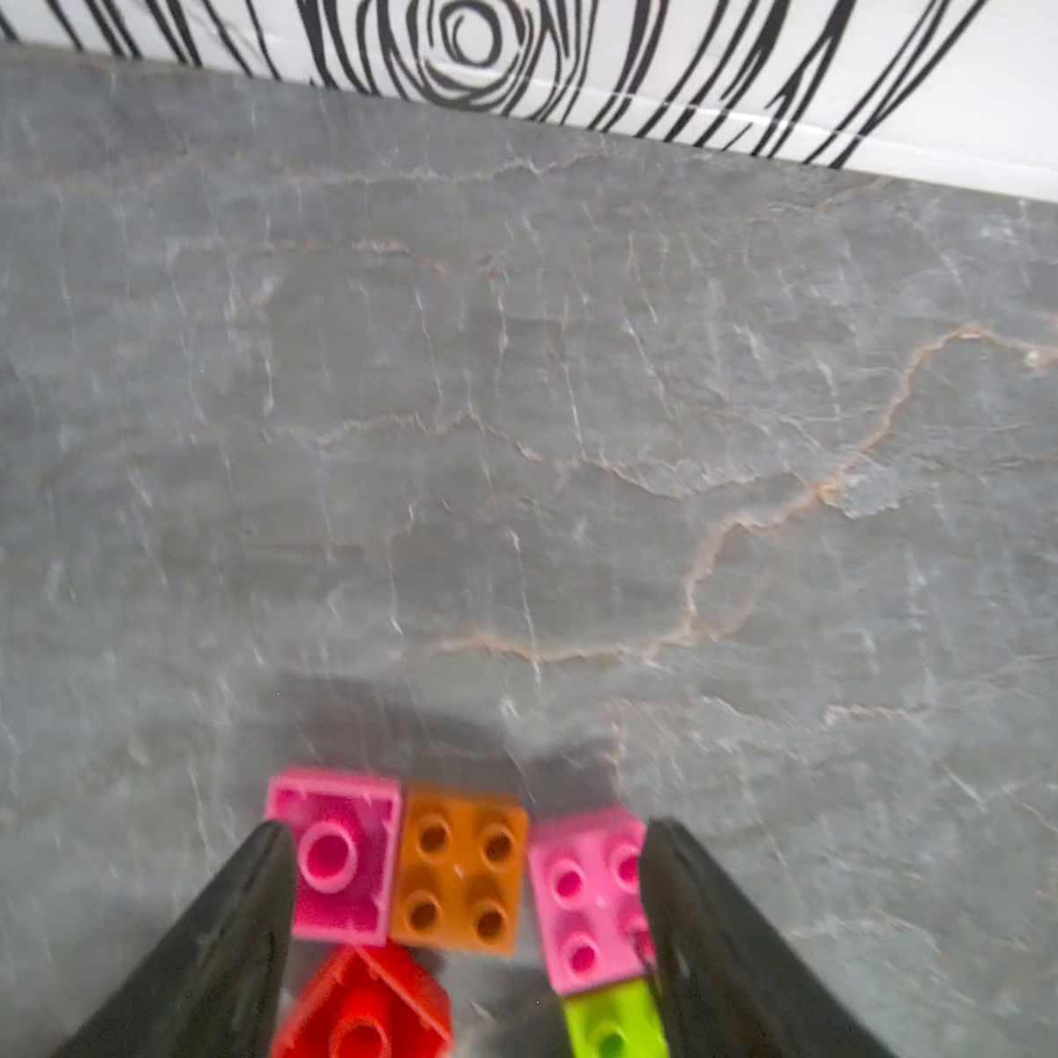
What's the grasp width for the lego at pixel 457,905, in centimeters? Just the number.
3.2
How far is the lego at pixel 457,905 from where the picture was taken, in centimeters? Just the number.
14.9
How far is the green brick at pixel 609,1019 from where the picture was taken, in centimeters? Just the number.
14.7
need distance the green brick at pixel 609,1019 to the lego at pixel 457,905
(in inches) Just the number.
1.8
